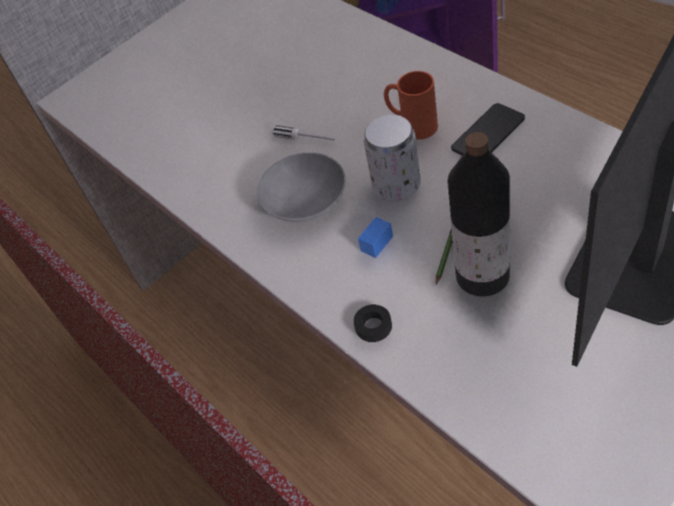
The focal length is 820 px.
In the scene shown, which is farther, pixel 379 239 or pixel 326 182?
pixel 326 182

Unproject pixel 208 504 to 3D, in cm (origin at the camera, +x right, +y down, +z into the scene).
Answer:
(-31.2, 60.8, 198.3)

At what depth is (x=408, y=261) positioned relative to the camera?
1.409 meters

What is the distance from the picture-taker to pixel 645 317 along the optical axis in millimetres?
1260

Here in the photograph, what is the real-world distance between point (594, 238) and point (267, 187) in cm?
75.6

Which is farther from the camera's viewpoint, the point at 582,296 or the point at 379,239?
the point at 379,239

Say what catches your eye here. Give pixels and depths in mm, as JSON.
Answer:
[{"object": "block", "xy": [375, 237], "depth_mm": 1406}, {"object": "bottle", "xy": [480, 219], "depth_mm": 1190}, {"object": "jar", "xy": [392, 158], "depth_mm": 1405}, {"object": "pen", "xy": [443, 258], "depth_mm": 1389}]

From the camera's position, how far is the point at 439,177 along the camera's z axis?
151.6 centimetres

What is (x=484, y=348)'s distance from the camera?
1.282 metres

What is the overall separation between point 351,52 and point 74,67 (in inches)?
25.46

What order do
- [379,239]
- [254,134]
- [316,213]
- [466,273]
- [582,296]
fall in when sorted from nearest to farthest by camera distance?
[582,296]
[466,273]
[379,239]
[316,213]
[254,134]

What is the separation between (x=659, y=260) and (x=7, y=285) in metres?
1.959

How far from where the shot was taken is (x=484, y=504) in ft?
6.161

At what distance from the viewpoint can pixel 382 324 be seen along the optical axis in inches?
51.84

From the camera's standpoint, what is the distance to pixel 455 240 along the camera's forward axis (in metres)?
1.266

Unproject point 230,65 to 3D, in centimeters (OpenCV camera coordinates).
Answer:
(-23.8, -41.6, 182.3)

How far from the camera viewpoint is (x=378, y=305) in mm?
1340

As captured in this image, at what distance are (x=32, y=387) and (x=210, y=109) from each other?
1.045 m
